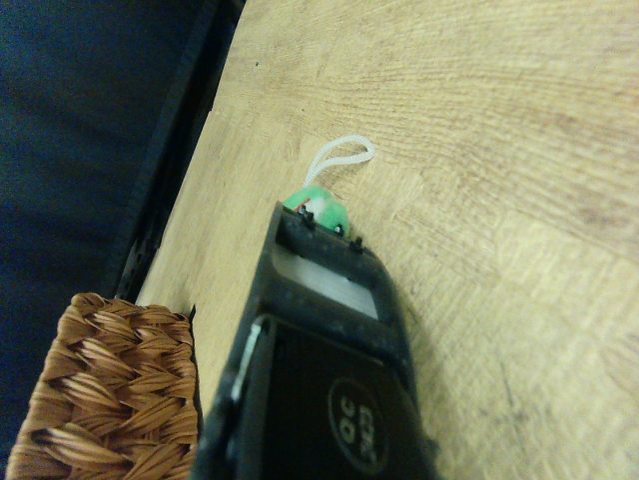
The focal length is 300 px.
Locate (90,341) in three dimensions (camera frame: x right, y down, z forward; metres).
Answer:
(-0.103, 0.065, 0.175)

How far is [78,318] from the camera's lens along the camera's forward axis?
18.4cm

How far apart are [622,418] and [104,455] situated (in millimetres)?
166

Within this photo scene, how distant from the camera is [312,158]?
0.533 ft

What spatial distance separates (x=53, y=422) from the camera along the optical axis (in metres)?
0.133

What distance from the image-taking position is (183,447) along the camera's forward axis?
15.3cm

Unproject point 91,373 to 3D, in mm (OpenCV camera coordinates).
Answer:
(-94, 75, 160)

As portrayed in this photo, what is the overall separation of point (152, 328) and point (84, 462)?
0.280ft

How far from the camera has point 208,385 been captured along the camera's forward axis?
186mm

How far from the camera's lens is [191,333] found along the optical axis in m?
0.229

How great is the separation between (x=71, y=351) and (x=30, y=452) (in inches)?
2.00

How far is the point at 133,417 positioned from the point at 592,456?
0.169 meters

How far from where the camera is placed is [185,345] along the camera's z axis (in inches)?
8.30

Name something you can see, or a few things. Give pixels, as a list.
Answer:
- toy (321, 209)

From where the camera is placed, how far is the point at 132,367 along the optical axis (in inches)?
6.90
